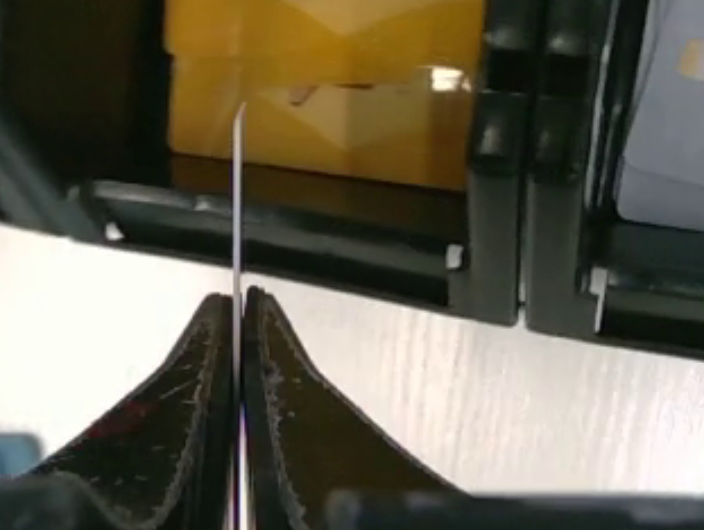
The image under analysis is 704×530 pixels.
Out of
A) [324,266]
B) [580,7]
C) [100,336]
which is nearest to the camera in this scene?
[580,7]

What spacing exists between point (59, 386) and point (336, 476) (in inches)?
8.77

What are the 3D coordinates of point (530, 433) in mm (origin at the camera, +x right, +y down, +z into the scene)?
(45, 43, 238)

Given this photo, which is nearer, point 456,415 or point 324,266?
point 324,266

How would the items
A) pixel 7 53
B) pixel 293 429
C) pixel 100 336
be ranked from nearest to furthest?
pixel 293 429, pixel 7 53, pixel 100 336

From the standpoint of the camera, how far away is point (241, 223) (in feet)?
0.675

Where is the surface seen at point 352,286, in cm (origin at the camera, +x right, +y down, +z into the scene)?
(0.0, 0.5, 21.3)

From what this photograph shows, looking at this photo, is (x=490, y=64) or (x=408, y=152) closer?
(x=490, y=64)

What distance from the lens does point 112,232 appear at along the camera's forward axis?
0.737ft

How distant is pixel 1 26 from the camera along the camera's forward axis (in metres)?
0.180

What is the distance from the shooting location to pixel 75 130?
21.4 centimetres

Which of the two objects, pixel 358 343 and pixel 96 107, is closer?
pixel 96 107

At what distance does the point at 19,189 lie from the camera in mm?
215

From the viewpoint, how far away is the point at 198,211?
20.9 cm

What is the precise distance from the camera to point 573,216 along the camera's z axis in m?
0.162

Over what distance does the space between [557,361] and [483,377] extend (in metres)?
0.020

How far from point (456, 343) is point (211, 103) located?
0.092 metres

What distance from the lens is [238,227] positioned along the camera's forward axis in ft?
0.675

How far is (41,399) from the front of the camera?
28.3cm

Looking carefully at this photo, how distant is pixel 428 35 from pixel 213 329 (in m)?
0.121

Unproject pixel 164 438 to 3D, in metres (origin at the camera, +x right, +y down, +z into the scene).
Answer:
(-0.018, 0.017, 0.087)

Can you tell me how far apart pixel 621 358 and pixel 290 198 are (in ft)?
0.300

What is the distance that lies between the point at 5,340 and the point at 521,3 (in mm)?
208
